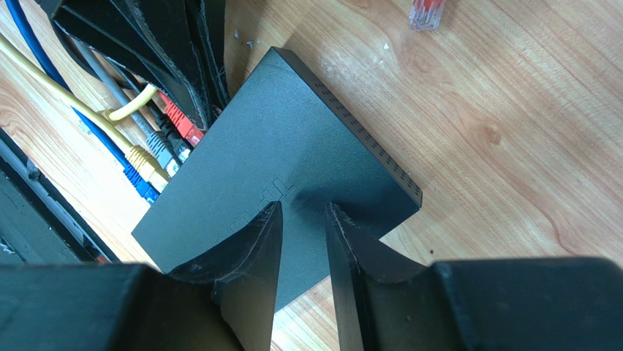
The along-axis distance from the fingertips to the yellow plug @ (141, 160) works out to 5cm.
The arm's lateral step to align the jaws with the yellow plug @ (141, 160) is 10cm left.
